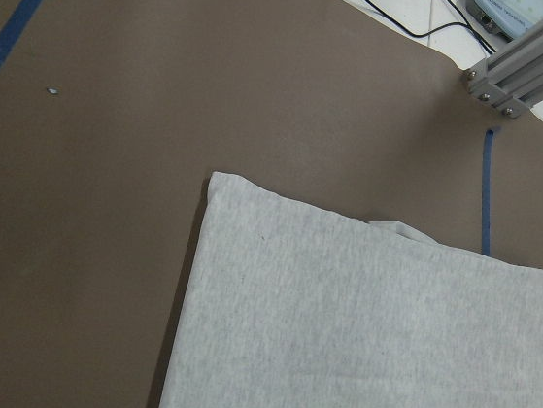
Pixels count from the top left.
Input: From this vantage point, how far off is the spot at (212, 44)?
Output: I'd estimate 342 millimeters.
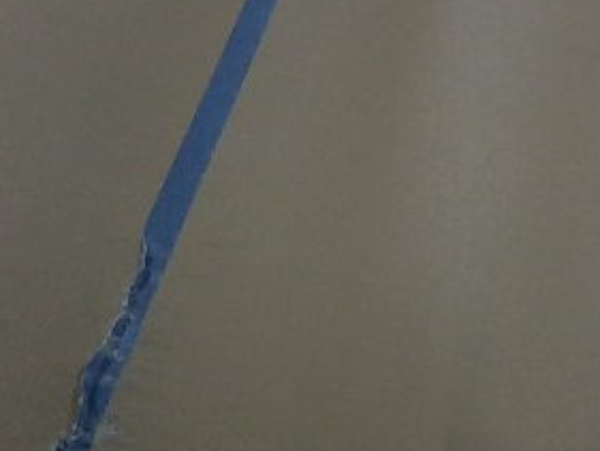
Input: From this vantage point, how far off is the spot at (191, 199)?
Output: I'd estimate 288 millimeters.
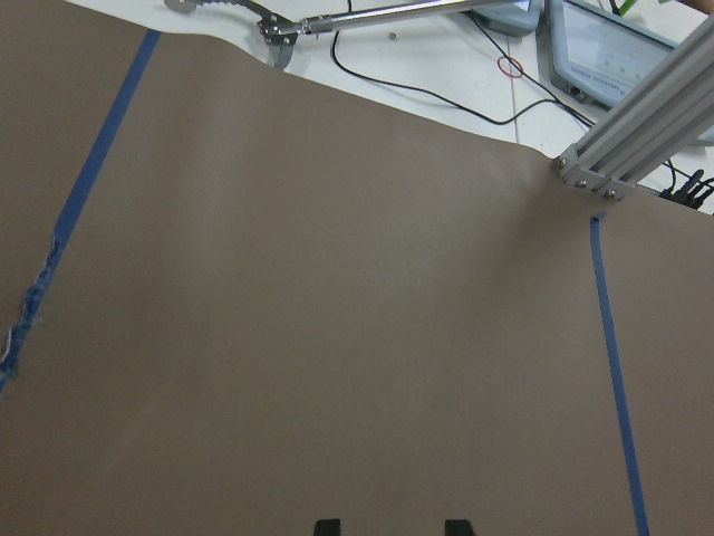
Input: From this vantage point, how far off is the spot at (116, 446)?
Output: I'd estimate 266 millimeters.
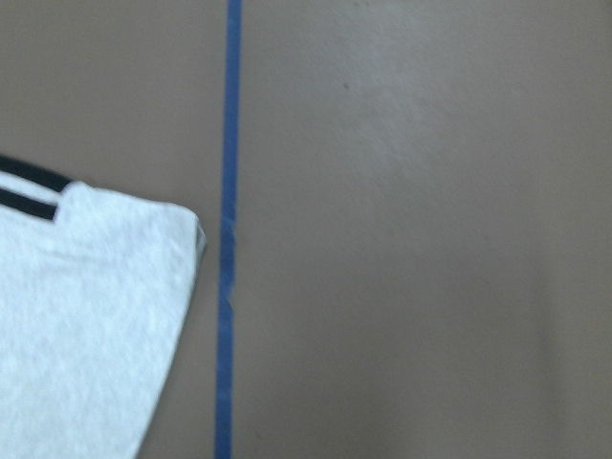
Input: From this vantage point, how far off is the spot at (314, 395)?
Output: I'd estimate 254 millimeters.
